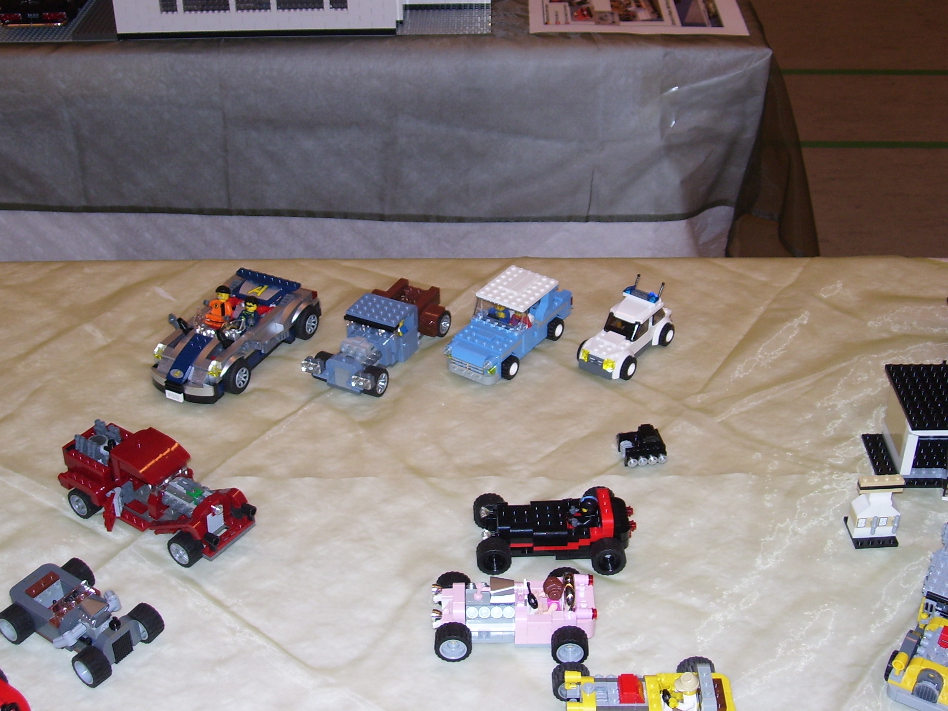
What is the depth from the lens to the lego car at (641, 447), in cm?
107.0
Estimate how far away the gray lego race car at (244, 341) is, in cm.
120.3
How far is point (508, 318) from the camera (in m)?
1.166
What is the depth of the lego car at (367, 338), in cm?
121.2
